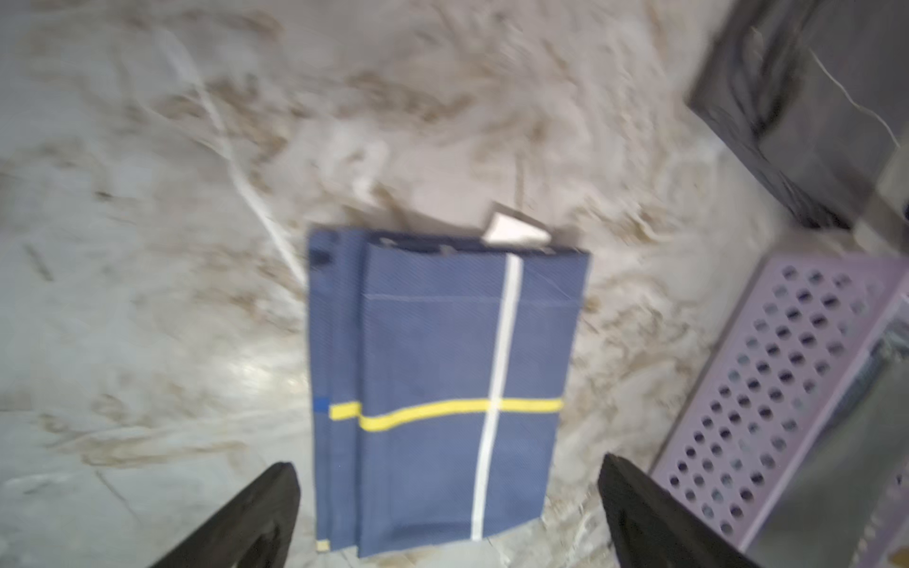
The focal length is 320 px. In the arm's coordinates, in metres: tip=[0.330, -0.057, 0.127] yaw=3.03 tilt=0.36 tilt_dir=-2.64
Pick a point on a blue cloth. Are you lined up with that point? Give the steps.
Blue cloth: at (405, 297)
Spot straight below the gripper: (399, 332)
Gap right in the image ≈ 0.005 m
Gap up in the image ≈ 0.021 m
Image right, in the arm's axes = (cos(yaw), sin(yaw)) = (cos(3.03), sin(3.03)) = (-0.994, 0.111)
Image up, in the arm's axes = (-sin(yaw), cos(yaw)) = (-0.111, -0.994)
Move = gap right × image right + gap up × image up = 0.005 × (-0.994, 0.111) + 0.021 × (-0.111, -0.994) = (-0.007, -0.020) m
Goal = tip + move = (0.330, -0.057) + (-0.007, -0.020) = (0.323, -0.077) m
Distance to move = √((-0.007)² + (-0.020)²) = 0.021 m
Lined up (within 0.02 m)? 0.021 ≥ 0.02, so no
